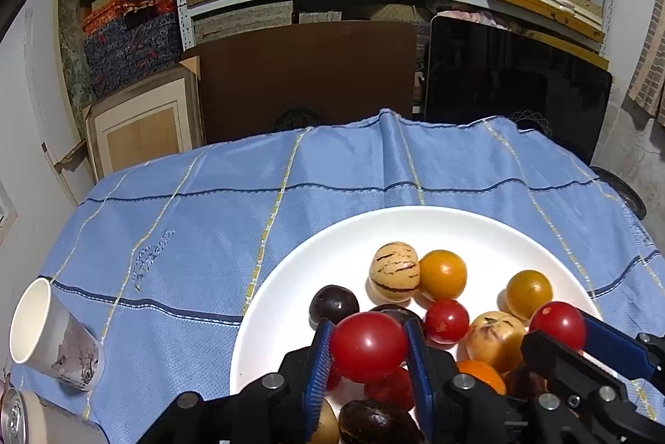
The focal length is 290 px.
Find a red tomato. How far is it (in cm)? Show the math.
Pixel: (367, 344)
Edge pixels: (333, 359), (405, 332)
Apparent size = √((405 − 333)² + (359 − 332)²) = 77 px
True size ≈ 2.9 cm
Depth = focal length × true size / apparent size = 290 × 2.9 / 77 = 10.9 cm
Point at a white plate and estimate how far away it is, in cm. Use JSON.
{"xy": [337, 256], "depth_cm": 21.0}
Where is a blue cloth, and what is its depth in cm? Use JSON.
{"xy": [153, 262], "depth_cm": 22.8}
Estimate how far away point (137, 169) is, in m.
0.356
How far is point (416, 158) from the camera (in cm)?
34.0
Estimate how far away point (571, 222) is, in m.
0.280
